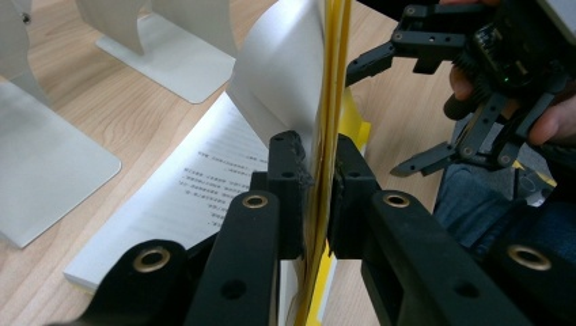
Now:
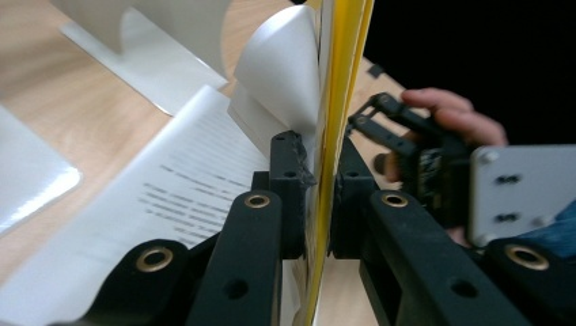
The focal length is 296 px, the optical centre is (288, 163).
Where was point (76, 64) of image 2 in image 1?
[110, 70]
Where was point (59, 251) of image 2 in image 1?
[109, 226]
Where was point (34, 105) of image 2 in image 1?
[81, 109]
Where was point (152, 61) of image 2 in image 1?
[174, 57]
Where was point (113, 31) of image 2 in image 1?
[134, 35]
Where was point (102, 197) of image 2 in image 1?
[140, 179]
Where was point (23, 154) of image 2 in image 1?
[76, 150]
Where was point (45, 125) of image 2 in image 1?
[90, 125]
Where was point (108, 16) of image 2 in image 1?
[127, 22]
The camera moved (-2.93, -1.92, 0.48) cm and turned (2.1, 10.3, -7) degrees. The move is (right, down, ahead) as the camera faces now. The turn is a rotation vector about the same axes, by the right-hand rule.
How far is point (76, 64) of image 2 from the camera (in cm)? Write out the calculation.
Match in image 1: (110, 70)
Lens distortion: small
With the camera's turn undone = (110, 70) rotated by (-2.1, -10.3, 7) degrees = (46, 43)
Parallax in x = 46 − 76 = -30 px
Pixels from centre = 46 − 288 = -242 px
Depth = (focal length × move right − pixels from centre × move ahead) ÷ parallax = (296 × (-2.93) − (-242) × 0.48) ÷ (-30) = (-867.28 − (-116.16)) ÷ (-30) = -751.12 ÷ (-30) = 25.0 cm
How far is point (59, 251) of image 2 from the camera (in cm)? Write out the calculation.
Match in image 1: (109, 226)
Lens distortion: small
With the camera's turn undone = (109, 226) rotated by (-2.1, -10.3, 7) degrees = (16, 218)
Parallax in x = 16 − 59 = -43 px
Pixels from centre = 16 − 288 = -272 px
Depth = (focal length × move right − pixels from centre × move ahead) ÷ parallax = (296 × (-2.93) − (-272) × 0.48) ÷ (-43) = (-867.28 − (-130.56)) ÷ (-43) = -736.72 ÷ (-43) = 17.1 cm
